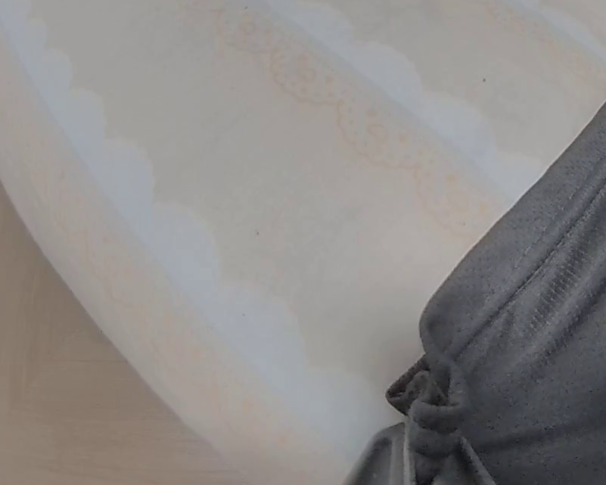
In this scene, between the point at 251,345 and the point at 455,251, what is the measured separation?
0.177 feet

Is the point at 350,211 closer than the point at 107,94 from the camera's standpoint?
Yes

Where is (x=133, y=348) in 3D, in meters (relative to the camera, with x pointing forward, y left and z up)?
(0.101, 0.045, -0.027)

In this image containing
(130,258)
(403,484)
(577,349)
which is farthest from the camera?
(130,258)

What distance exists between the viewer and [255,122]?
0.359 feet

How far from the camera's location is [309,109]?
0.359 feet

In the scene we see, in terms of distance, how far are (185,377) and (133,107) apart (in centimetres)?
7.8

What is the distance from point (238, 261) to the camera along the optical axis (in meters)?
0.098

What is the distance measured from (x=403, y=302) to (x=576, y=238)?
0.160ft

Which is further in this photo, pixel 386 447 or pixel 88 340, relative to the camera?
pixel 88 340

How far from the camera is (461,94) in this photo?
10.7 centimetres

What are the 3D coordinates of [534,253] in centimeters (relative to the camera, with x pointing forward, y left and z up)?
(8.6, -5.6, -0.3)

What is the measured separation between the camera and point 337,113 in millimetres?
108

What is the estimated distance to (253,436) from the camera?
8.8cm

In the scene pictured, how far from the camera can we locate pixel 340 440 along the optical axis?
0.275 feet

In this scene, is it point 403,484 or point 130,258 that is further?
point 130,258

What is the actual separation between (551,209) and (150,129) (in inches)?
4.48

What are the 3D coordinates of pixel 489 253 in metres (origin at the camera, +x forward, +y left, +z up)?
(0.090, -0.046, -0.003)

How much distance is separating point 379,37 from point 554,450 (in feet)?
0.443

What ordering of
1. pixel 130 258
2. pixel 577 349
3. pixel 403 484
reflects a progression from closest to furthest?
pixel 403 484 < pixel 577 349 < pixel 130 258

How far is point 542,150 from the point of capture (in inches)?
3.89

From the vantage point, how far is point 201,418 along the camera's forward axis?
0.302 feet

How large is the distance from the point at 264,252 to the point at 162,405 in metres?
0.047
